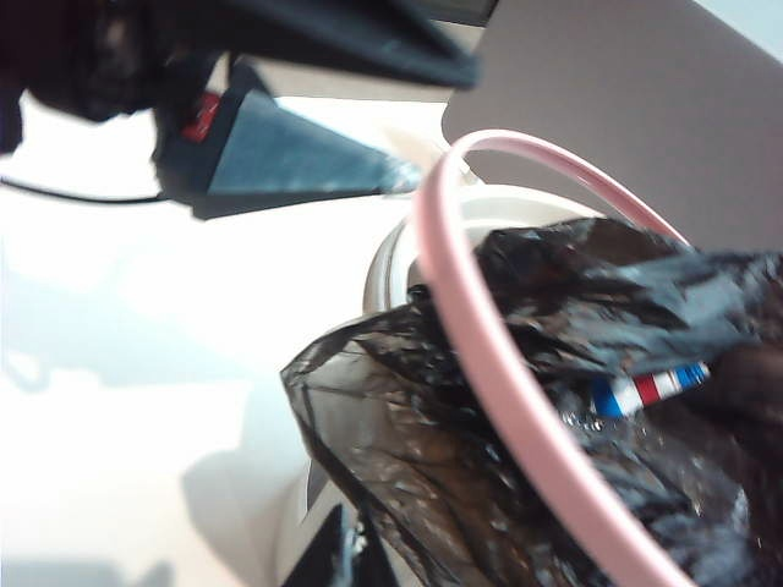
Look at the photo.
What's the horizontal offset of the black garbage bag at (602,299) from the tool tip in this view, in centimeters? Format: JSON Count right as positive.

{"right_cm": 7.0}

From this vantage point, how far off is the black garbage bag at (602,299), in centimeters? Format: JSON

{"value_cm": 17.2}

